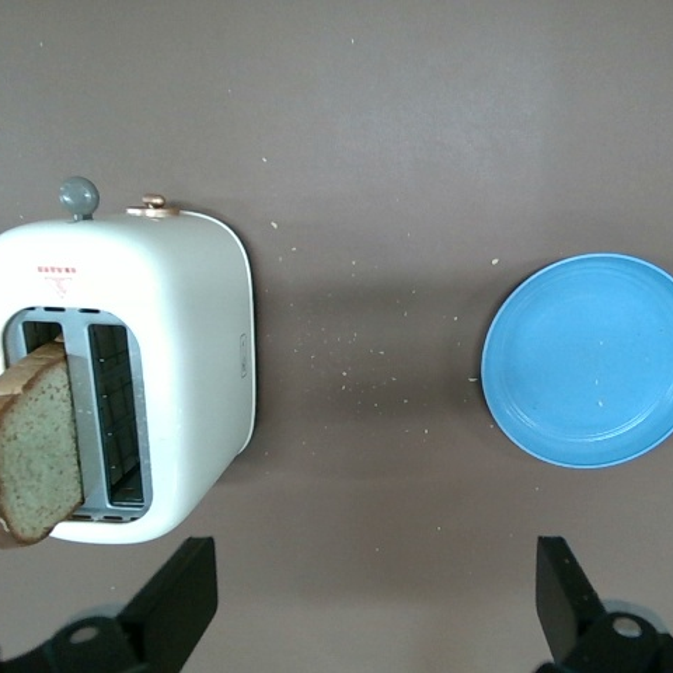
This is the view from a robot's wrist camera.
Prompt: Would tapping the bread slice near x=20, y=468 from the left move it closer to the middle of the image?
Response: Yes

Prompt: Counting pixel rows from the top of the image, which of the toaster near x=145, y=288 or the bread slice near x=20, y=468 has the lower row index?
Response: The toaster

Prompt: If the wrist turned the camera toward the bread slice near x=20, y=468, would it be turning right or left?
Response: Left

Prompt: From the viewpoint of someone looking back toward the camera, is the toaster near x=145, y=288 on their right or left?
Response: Right

